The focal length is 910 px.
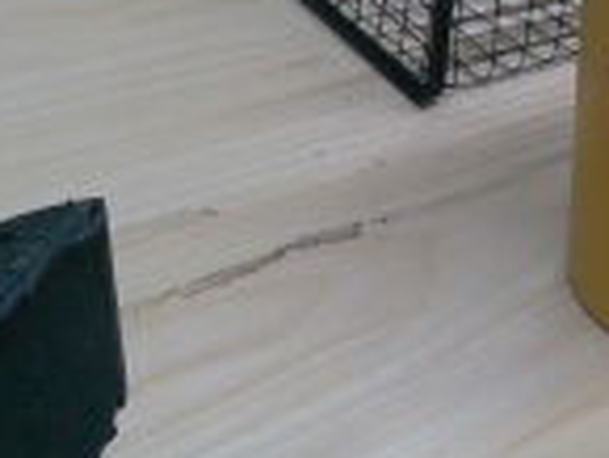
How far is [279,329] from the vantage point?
208 millimetres

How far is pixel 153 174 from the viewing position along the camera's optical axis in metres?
0.254

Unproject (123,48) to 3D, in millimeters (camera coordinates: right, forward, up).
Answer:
(-57, 308, 59)

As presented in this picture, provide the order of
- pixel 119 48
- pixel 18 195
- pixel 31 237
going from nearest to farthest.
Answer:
pixel 31 237
pixel 18 195
pixel 119 48

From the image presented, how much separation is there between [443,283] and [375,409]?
0.041m

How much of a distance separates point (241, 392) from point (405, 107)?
0.115 m

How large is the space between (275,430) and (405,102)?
0.124 metres

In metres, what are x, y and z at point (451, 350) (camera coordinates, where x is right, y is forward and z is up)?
(0.033, 0.200, -0.027)

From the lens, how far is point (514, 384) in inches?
7.55

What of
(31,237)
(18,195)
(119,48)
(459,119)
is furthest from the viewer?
(119,48)

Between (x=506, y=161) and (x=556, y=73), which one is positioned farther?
(x=556, y=73)

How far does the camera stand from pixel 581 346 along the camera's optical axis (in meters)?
0.198

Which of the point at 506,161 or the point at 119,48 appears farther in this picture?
the point at 119,48

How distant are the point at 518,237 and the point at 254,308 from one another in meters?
0.068

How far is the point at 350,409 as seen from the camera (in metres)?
0.190

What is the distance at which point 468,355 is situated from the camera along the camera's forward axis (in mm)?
199

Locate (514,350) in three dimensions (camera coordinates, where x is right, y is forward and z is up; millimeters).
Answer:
(47, 199, -27)

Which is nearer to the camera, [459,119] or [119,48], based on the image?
[459,119]

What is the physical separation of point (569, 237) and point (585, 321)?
2.0 centimetres

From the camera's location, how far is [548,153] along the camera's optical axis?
10.07 inches

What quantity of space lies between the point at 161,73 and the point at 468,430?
162mm

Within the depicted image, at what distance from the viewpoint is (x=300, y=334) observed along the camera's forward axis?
0.680ft

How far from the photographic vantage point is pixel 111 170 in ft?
0.841
